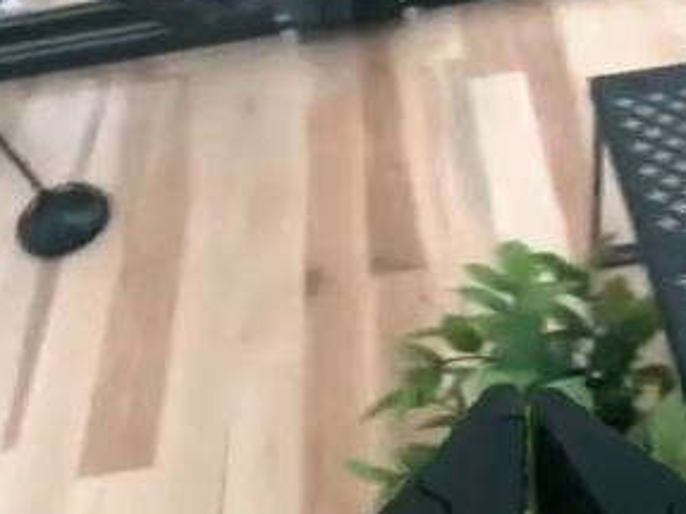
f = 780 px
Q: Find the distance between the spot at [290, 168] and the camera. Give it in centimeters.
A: 58.1
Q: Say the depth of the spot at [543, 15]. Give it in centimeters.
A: 63.2
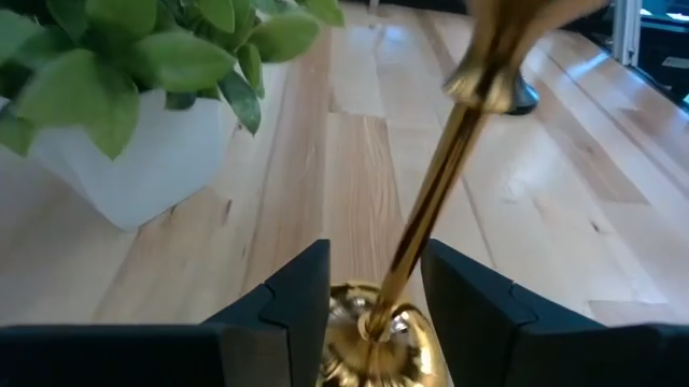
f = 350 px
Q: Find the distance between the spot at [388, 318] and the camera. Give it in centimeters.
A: 11.9
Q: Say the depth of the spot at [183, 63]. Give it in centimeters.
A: 8.8
